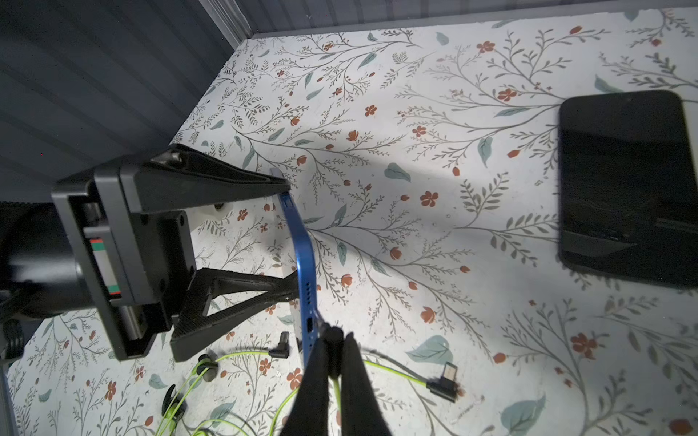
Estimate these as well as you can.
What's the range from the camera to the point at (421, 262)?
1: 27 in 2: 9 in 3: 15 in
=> 2
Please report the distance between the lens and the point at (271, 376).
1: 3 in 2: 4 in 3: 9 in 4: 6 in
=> 3
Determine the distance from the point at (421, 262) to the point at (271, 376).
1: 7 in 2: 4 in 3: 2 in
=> 1
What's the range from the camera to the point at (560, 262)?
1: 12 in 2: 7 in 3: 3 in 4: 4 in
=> 2
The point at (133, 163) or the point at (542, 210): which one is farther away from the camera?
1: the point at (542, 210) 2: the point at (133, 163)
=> 1
